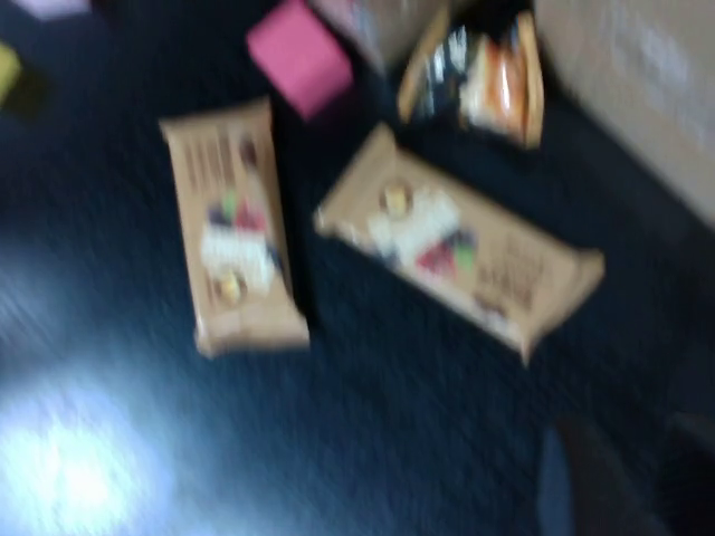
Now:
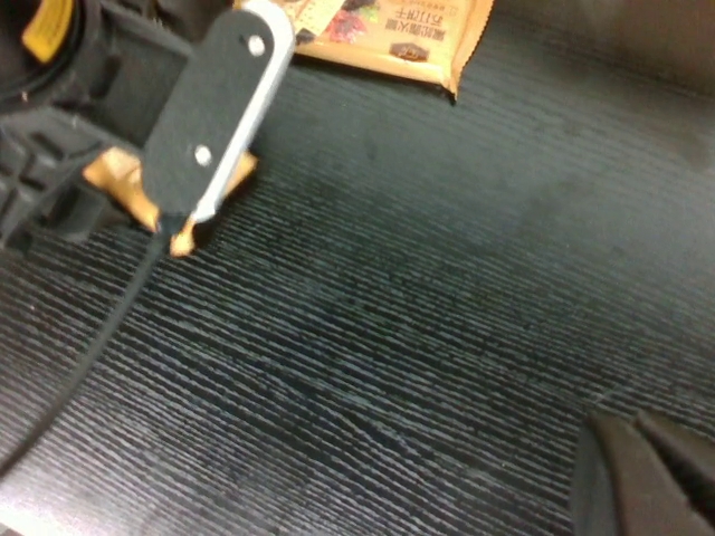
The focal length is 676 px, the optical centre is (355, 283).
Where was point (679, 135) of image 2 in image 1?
out of view
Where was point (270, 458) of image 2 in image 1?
out of view
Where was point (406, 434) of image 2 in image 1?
out of view
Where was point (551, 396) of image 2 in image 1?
out of view
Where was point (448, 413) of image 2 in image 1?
out of view
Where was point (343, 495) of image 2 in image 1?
out of view
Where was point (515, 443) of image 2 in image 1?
out of view
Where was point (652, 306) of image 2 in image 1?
out of view
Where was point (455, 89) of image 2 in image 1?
[524, 358]
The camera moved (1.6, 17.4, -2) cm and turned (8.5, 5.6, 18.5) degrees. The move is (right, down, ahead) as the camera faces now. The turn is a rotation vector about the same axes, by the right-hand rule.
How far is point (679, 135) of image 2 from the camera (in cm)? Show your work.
In image 1: out of view, so can't triangulate
Depth: about 36.5 cm
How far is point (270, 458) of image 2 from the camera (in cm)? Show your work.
In image 1: out of view, so can't triangulate
Depth: about 35.6 cm
